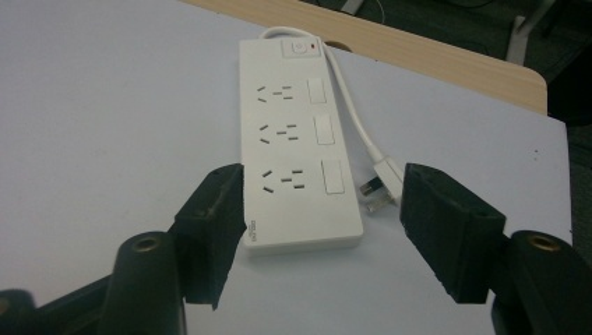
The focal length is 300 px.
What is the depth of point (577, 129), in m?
1.129
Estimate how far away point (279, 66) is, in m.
0.291
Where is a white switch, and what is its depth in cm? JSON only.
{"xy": [331, 164], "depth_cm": 23.9}
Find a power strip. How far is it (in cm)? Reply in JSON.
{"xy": [303, 218], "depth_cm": 21.8}
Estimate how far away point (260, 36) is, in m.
0.334
